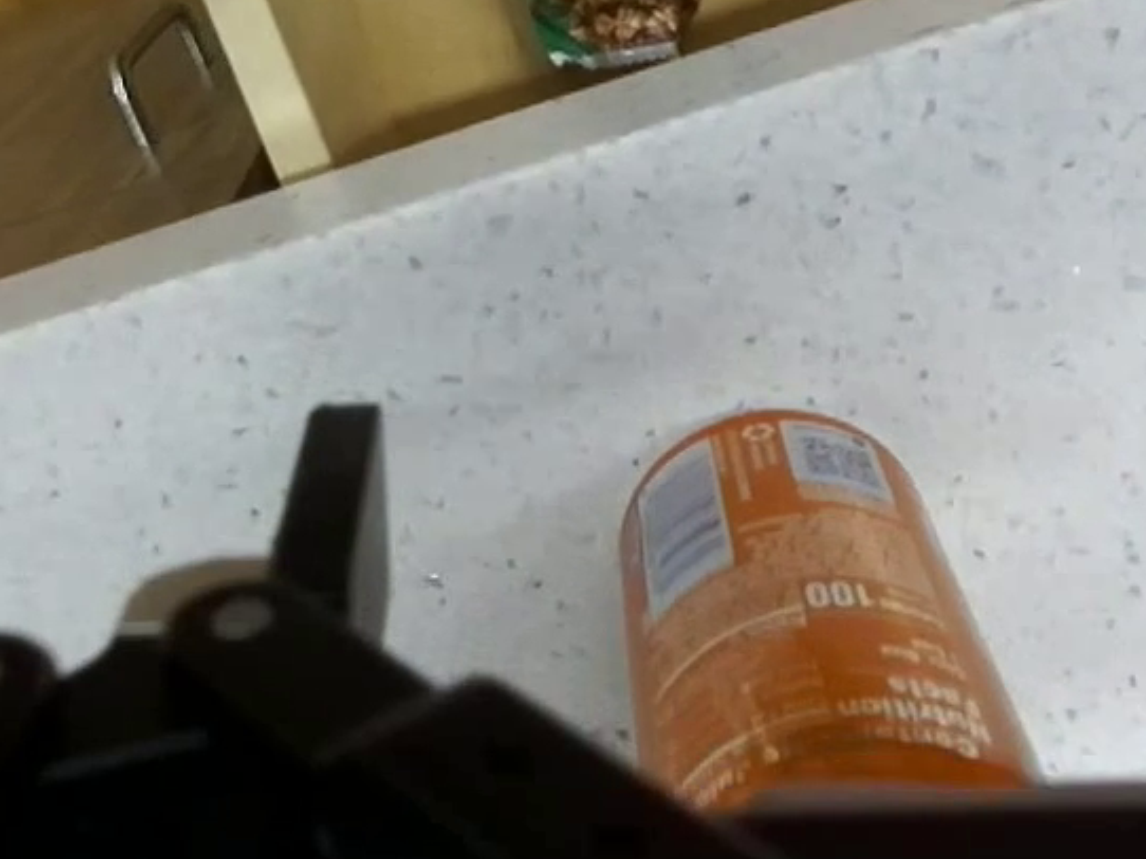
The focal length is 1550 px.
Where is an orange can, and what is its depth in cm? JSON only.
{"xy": [810, 675], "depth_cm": 21.1}
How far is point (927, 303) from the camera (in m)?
0.271
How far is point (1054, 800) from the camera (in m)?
0.099
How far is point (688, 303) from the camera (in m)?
0.269
